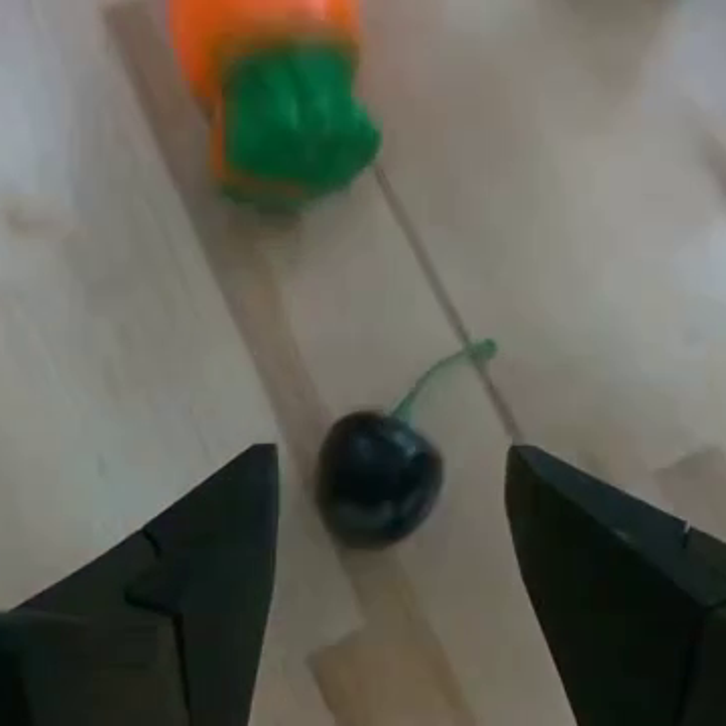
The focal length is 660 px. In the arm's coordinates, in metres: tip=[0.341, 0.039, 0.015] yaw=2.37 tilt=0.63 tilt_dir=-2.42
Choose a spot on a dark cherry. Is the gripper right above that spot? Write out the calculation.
Dark cherry: at (378, 478)
Going straight down, the gripper lands at: (404, 479)
Offset right in the image ≈ -0.004 m
Offset up in the image ≈ 0.000 m
Image right, in the arm's axes = (cos(yaw), sin(yaw)) = (cos(2.37), sin(2.37)) = (-0.717, 0.697)
Image up, in the arm's axes = (-sin(yaw), cos(yaw)) = (-0.697, -0.717)
Move = offset right × image right + offset up × image up = -0.004 × (-0.717, 0.697) + 0.000 × (-0.697, -0.717) = (0.003, -0.003) m
Target = tip + move = (0.341, 0.039) + (0.003, -0.003) = (0.344, 0.036) m
Distance to move = √(0.003² + (-0.003)²) = 0.004 m
Lined up (within 0.02 m)? 0.004 < 0.02, so yes
